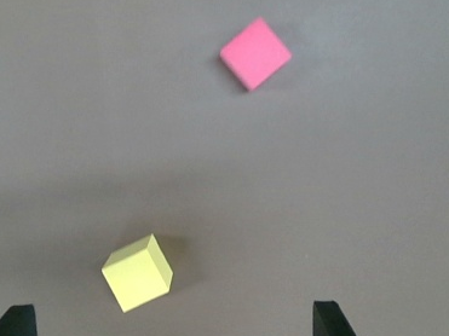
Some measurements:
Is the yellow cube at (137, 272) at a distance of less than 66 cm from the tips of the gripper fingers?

Yes

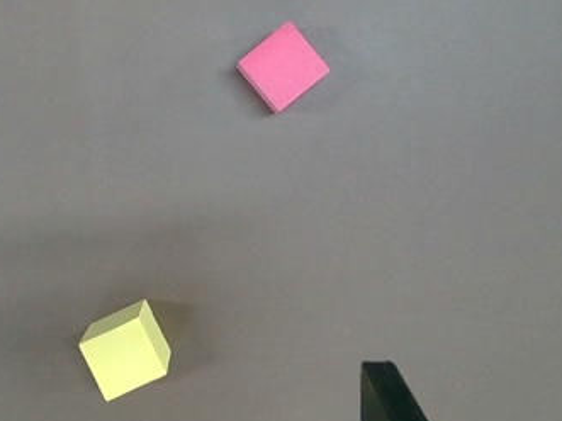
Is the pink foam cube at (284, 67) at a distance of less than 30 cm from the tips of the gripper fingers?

No

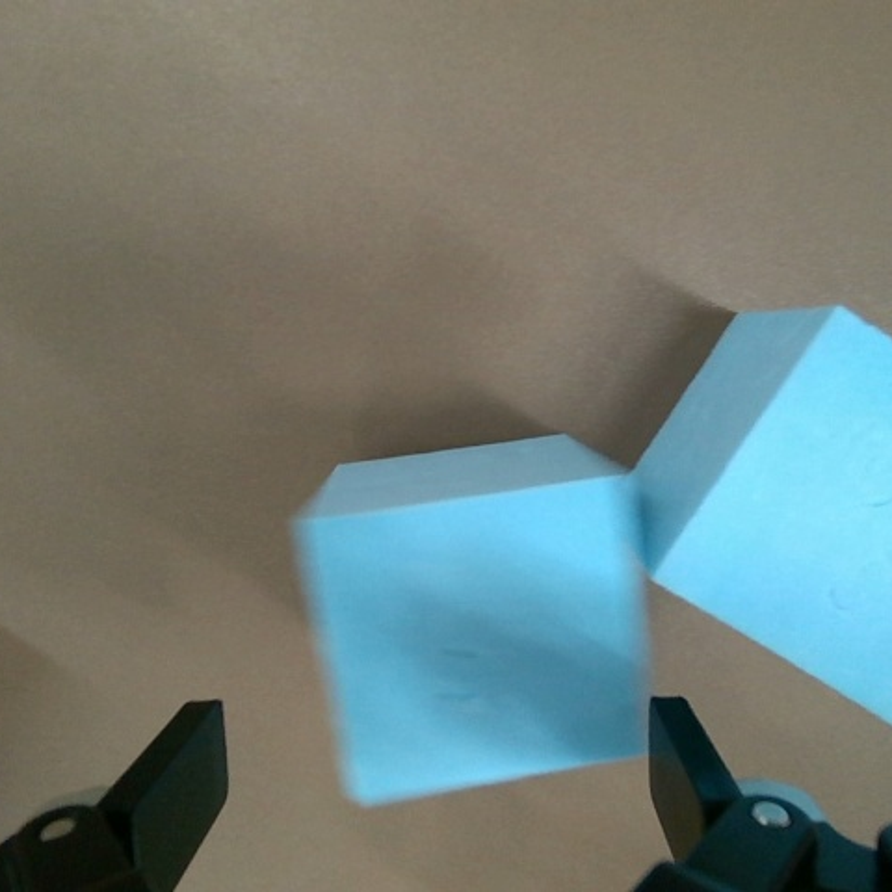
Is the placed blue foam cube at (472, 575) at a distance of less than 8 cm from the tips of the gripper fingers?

Yes

